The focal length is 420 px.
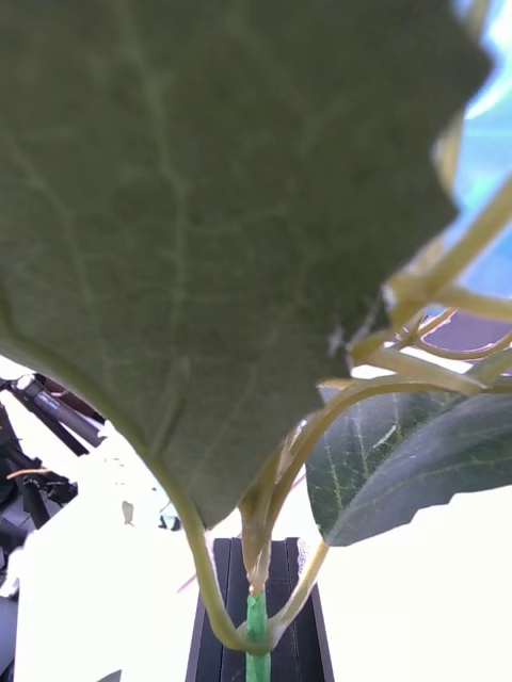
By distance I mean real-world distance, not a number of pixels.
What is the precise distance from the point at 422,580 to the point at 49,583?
60.3 centimetres

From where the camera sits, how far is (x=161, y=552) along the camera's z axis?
59.1cm

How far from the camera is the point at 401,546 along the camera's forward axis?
426mm

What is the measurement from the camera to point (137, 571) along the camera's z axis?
0.59 m

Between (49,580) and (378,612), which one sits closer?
(378,612)

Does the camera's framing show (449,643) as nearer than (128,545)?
Yes

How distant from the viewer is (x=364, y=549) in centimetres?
44.4

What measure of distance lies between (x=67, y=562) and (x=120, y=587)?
0.555 feet

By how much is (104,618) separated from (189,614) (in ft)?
0.49

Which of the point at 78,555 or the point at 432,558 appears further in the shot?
the point at 78,555

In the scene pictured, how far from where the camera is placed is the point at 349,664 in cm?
37.0

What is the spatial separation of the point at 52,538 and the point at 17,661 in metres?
0.22

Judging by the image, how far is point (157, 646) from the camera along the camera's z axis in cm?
48.8

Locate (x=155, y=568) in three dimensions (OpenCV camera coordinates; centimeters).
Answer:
(-13.1, 31.2, 57.4)

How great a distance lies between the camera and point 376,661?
360 mm

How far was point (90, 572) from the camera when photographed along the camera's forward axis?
65.1 cm

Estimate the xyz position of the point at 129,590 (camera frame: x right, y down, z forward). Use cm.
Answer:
(-16.8, 34.6, 57.7)

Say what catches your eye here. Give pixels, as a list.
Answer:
- broad veined leaf (213, 212)
